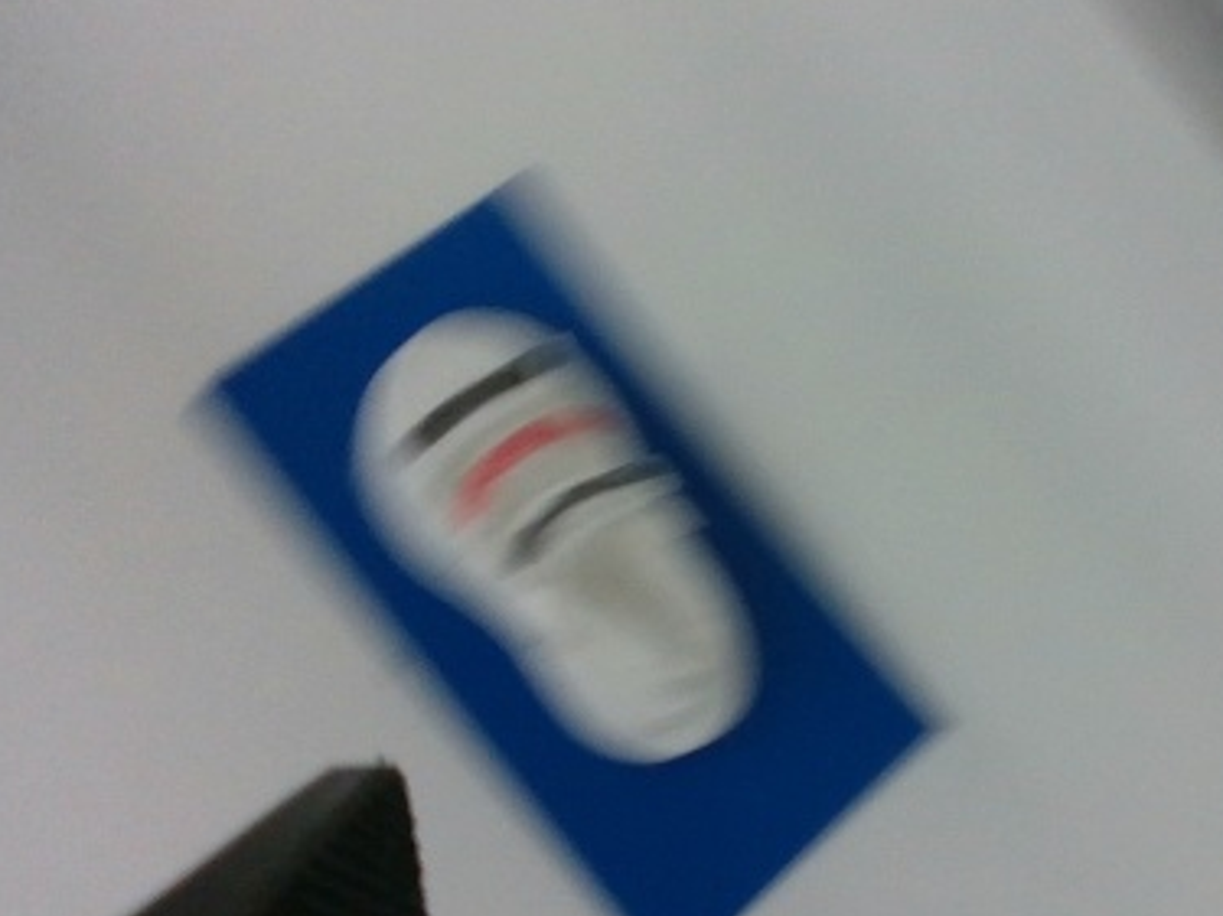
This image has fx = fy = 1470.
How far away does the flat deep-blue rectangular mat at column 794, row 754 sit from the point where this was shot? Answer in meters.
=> about 0.385 m
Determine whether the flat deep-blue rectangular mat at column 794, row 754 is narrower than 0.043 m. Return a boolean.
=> false
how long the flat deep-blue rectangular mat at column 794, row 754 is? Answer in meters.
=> about 0.186 m
